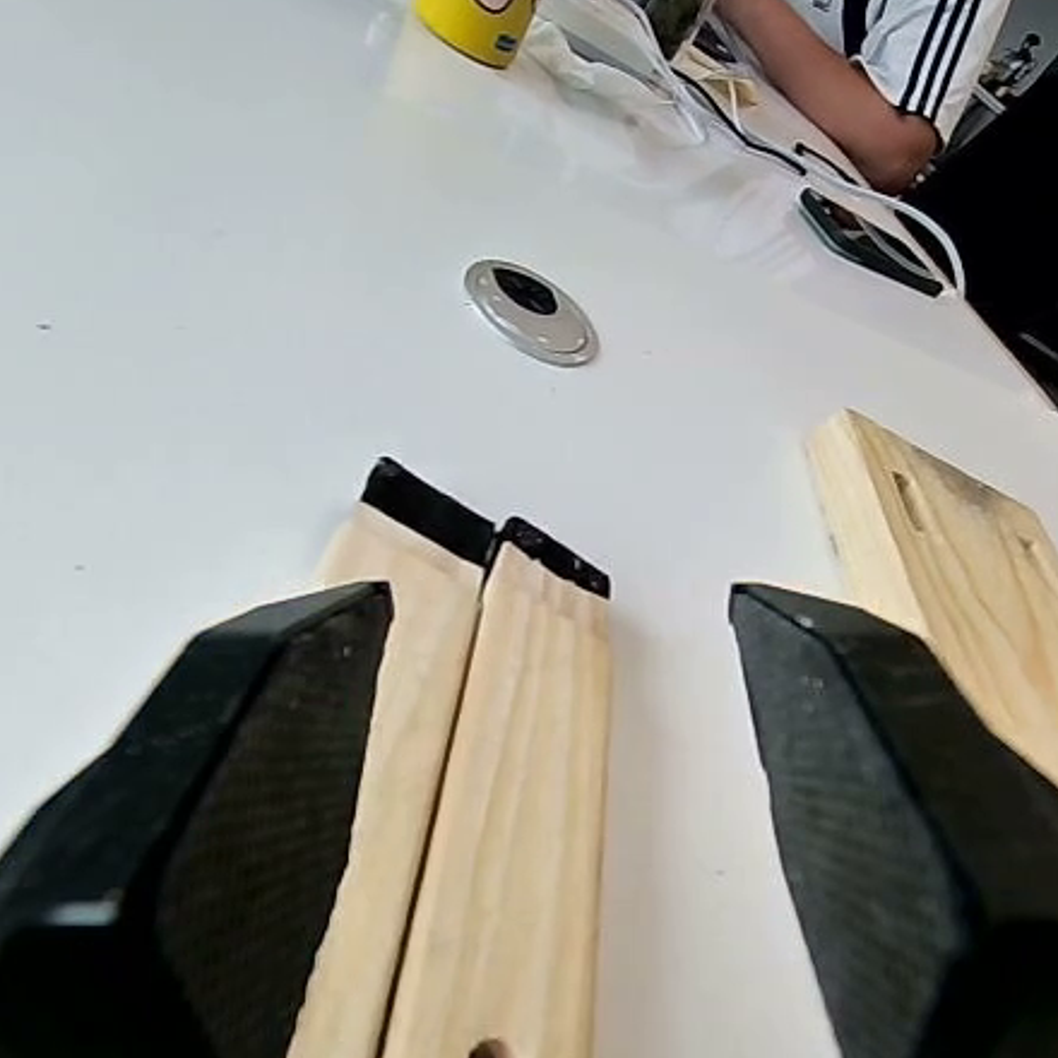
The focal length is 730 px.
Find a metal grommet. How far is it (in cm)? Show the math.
Pixel: (513, 296)
Opposite edges: (470, 267), (591, 357)
Size in pixels = sqrt((591 - 470)**2 + (357 - 267)**2) = 151 px
Physical size ~ 6.0 cm
Depth = focal length * physical size / size in pixels = 730 * 6.0 / 151 = 29.0 cm
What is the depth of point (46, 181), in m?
0.209
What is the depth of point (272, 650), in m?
0.072
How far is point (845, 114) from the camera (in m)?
0.906
